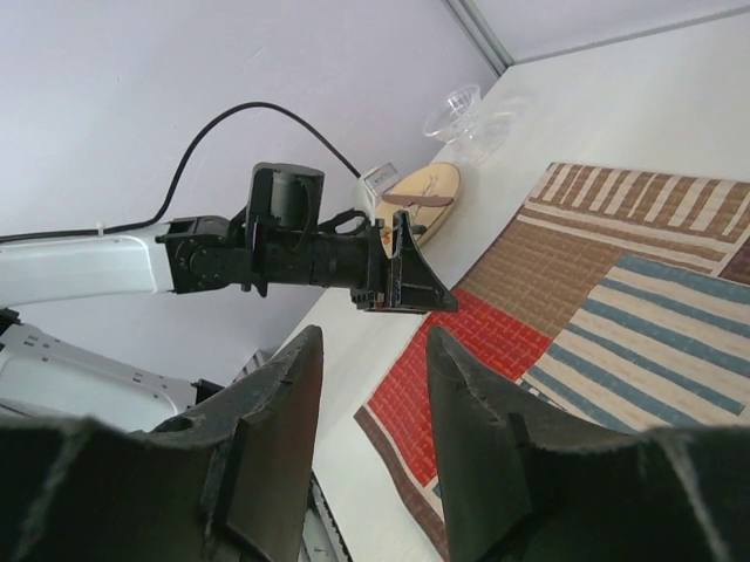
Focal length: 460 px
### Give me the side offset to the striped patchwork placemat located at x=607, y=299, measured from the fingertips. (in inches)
Probably 8.0 in to the right.

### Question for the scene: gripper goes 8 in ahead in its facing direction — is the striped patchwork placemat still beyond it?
no

